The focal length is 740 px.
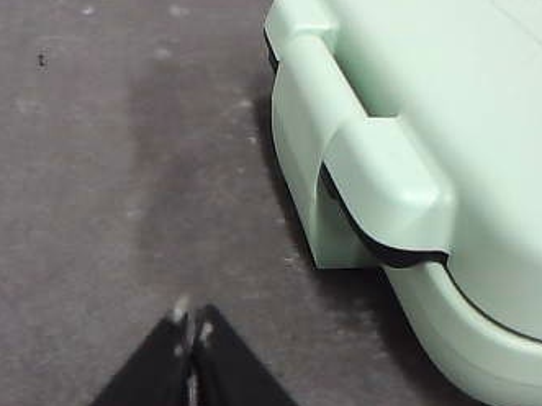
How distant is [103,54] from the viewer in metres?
0.45

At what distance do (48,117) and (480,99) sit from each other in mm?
225

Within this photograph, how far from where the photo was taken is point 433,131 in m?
0.26

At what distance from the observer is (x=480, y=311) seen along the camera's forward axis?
0.23 metres

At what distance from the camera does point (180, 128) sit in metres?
0.39

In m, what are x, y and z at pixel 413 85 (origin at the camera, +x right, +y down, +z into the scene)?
(0.051, -0.043, 0.275)

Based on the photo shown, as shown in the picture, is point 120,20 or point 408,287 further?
point 120,20

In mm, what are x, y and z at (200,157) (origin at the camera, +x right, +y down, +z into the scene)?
(-36, -23, 374)

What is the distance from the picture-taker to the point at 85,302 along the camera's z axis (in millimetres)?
285

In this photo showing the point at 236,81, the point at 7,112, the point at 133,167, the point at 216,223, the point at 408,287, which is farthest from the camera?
the point at 236,81

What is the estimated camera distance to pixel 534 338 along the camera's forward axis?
0.745 feet

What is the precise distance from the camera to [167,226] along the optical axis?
1.076 feet

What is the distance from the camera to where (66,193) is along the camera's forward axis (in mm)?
337

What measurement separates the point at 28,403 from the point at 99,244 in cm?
8.3

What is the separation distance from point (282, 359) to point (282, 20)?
0.516 feet

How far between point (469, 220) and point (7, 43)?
33.1cm

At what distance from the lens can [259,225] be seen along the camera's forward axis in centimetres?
33.7

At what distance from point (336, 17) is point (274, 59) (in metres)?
0.04

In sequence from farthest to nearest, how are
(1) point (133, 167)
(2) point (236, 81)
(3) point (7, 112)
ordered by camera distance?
(2) point (236, 81) → (3) point (7, 112) → (1) point (133, 167)

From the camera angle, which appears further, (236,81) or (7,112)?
(236,81)

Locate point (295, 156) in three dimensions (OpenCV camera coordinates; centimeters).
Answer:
(1.0, -2.0, 31.4)

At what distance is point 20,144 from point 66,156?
0.03 m

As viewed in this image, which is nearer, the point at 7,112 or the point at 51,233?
the point at 51,233
